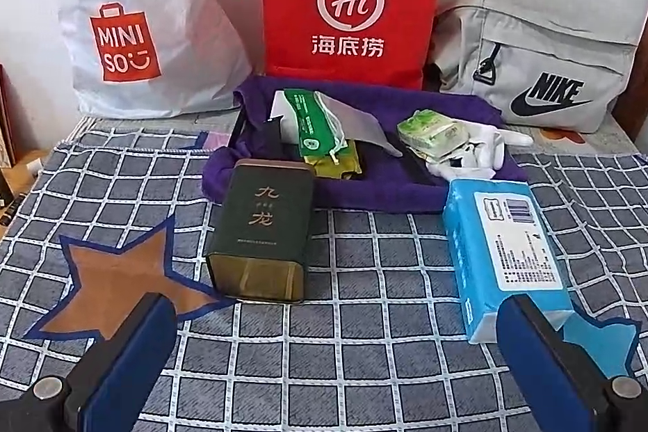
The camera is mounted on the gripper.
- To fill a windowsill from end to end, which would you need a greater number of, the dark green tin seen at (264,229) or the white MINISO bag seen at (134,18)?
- The dark green tin
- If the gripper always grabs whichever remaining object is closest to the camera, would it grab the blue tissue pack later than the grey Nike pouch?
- No
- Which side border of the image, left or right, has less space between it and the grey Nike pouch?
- Right
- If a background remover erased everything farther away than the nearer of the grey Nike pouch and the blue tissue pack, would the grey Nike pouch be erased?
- Yes
